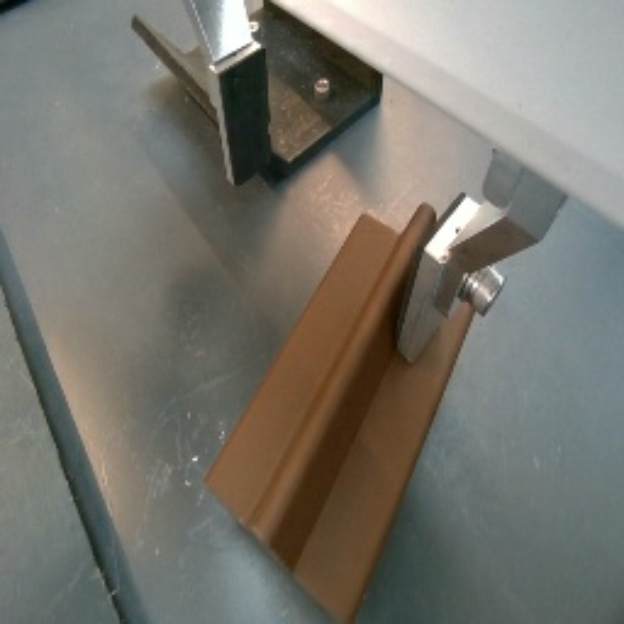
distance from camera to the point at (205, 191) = 0.220 meters.
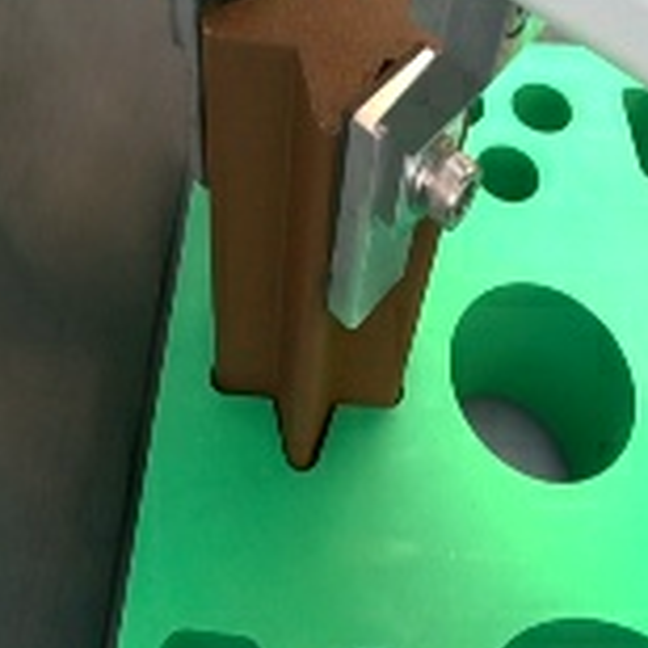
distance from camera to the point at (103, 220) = 0.247 meters.
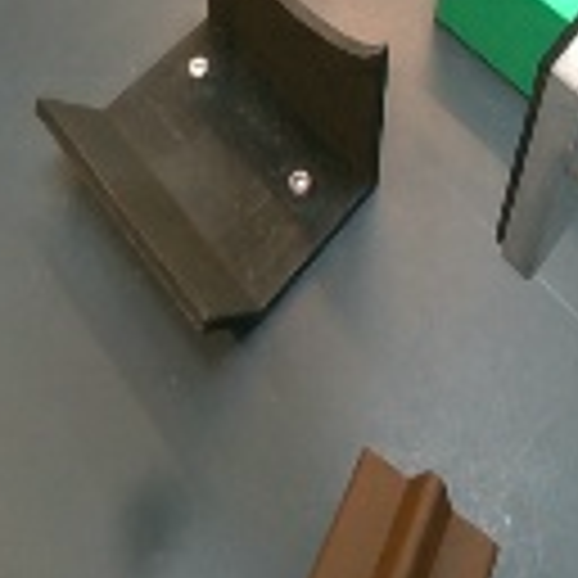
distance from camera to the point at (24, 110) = 0.367 meters.
